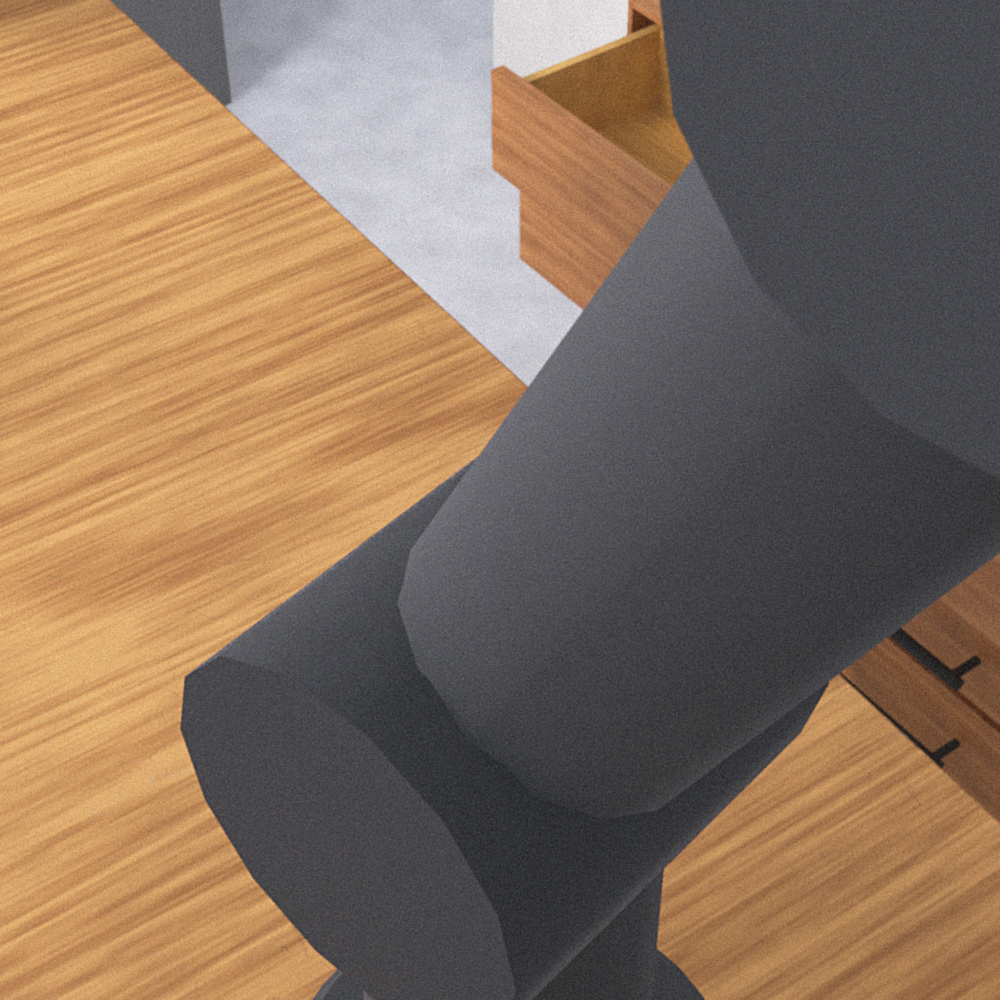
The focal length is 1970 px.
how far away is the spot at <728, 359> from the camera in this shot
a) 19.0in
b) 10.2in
b
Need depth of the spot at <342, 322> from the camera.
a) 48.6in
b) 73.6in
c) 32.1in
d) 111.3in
c
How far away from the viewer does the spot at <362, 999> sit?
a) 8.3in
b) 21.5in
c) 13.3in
b
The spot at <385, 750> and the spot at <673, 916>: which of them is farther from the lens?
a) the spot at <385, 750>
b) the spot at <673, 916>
b
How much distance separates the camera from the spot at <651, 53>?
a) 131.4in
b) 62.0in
b
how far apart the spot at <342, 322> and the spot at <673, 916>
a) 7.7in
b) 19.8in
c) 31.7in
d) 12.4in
d
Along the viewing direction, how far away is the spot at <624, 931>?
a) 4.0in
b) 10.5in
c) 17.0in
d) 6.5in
c
